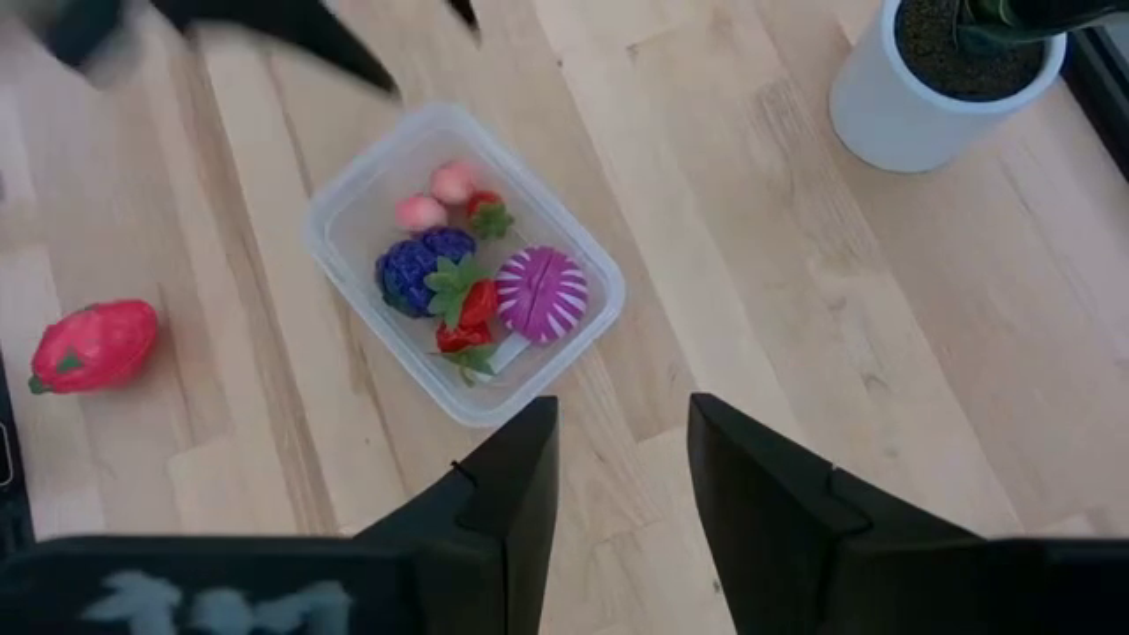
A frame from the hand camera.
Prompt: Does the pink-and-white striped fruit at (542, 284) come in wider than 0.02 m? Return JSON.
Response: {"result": true}

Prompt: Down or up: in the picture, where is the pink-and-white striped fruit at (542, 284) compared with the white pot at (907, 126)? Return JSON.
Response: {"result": "down"}

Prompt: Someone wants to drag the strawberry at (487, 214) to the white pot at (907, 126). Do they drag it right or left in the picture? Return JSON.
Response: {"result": "right"}

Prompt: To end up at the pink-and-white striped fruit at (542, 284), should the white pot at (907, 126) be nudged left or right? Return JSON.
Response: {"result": "left"}

